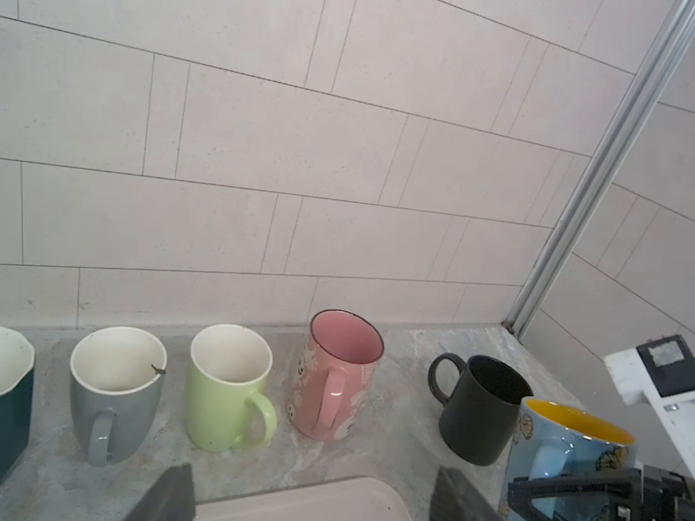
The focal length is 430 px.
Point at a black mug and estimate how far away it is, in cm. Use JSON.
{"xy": [484, 403], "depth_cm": 51.2}
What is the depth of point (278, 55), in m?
0.511
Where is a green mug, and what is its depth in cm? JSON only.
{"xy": [237, 351], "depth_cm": 47.6}
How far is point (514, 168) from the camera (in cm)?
72.0
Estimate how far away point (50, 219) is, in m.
0.508
